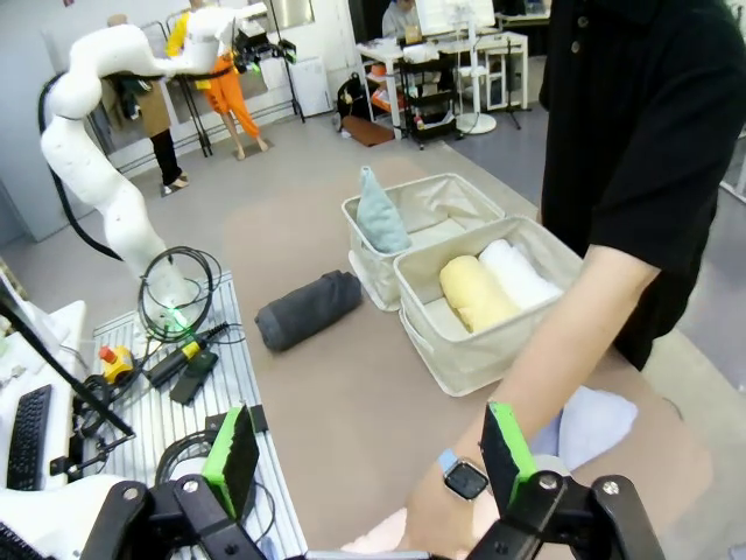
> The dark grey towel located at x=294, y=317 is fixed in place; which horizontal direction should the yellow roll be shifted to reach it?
left
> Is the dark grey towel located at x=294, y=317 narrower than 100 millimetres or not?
yes
